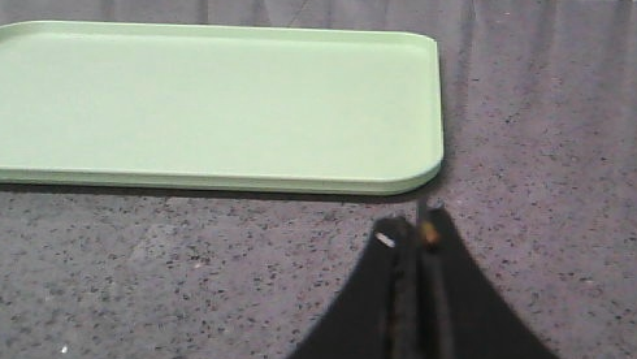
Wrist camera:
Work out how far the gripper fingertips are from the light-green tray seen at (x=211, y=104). The gap is 339 mm.
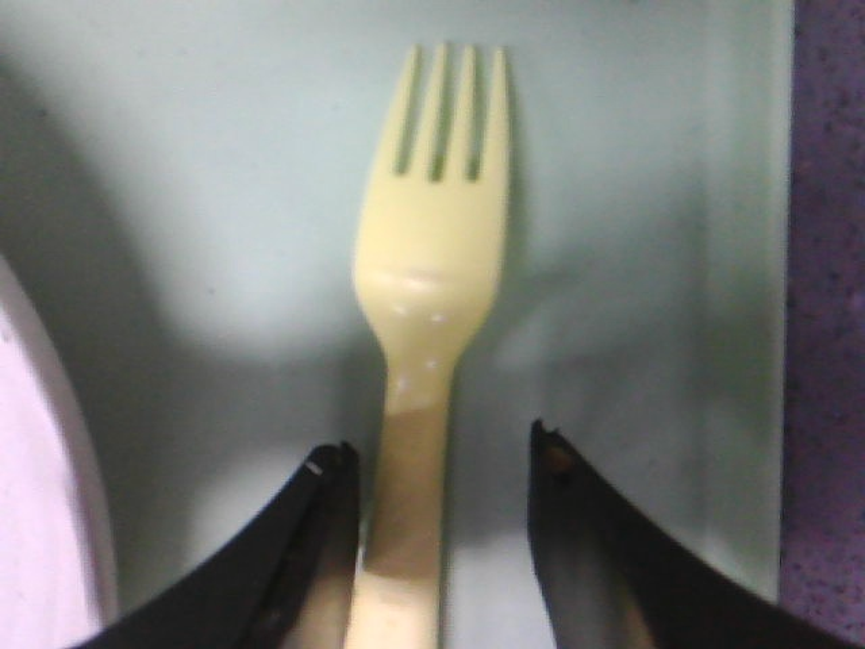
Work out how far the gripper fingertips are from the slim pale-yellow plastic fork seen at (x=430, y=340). The gap is 27 mm.
